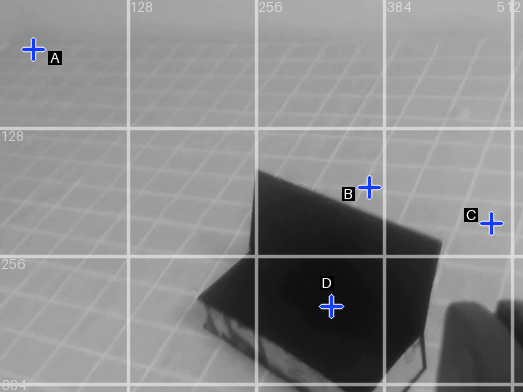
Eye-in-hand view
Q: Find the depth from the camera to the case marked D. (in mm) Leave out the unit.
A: 481
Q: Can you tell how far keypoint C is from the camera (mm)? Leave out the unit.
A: 567
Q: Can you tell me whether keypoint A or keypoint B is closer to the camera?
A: keypoint B
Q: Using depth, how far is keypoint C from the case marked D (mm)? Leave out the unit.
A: 176
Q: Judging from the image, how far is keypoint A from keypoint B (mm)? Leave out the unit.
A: 745
